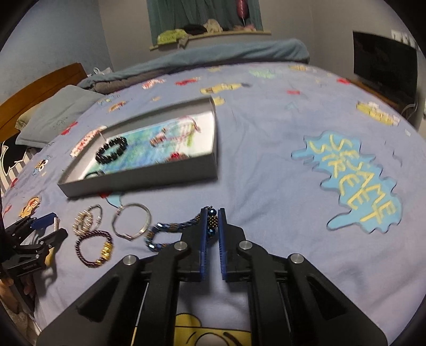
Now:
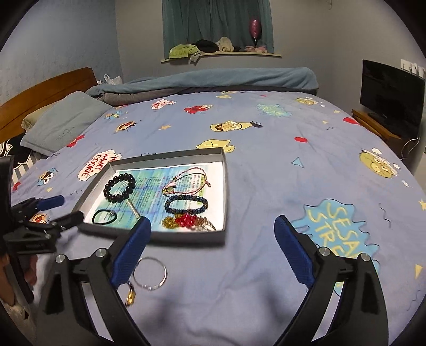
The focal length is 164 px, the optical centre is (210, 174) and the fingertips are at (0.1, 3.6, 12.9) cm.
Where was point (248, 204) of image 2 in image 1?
[241, 138]
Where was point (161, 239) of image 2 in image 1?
[148, 182]
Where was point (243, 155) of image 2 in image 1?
[233, 105]
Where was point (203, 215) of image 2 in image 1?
[192, 153]
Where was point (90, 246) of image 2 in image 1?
[76, 209]
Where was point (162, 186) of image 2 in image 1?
[151, 139]
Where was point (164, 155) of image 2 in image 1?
[153, 113]
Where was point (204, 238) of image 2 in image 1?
[192, 171]
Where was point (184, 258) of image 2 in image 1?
[171, 198]
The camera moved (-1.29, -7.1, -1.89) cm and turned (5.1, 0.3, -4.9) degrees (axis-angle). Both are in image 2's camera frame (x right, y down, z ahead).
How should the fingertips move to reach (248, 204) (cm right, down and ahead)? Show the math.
In image 1: (241, 138)
Lens distortion: small
Without the rotation = (241, 138) rotated by (-5.1, -0.3, 4.9) degrees = (242, 156)
Disparity in y = 156 - 204 = -48 px
Pixels from centre = 156 - 174 = -18 px
Depth = (focal length · move down - pixels from centre · move ahead) / disparity = (164 · (-7.1) - (-18) · (-1.89)) / (-48) = (-1164.4 - 34.02) / (-48) = -1198.42 / (-48) = 25.0 cm
Right of the camera ≈ 5.9 cm
Down from the camera ≈ 4.6 cm
From the fingertips = (right, down, depth) - fingertips = (5.9, 4.6, 25.0) - (0.1, 3.6, 12.9) = (5.8, 1.0, 12.1) cm
Between the fingers? no
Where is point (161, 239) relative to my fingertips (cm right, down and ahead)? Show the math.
In image 1: (148, 182)
Lens distortion: too large to triangulate
Depth ≈ 20.1 cm
Right of the camera ≈ -6.6 cm
Down from the camera ≈ 8.8 cm
From the fingertips = (right, down, depth) - fingertips = (-6.6, 8.8, 20.1) - (0.1, 3.6, 12.9) = (-6.7, 5.2, 7.2) cm
Between the fingers? no
